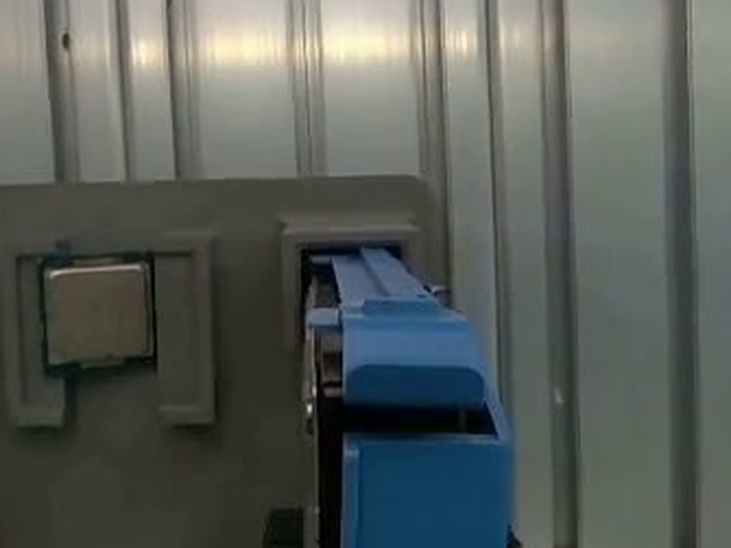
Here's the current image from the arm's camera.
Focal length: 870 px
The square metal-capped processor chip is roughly 0.03 metres across.
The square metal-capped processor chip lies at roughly 0.27 metres from the camera.
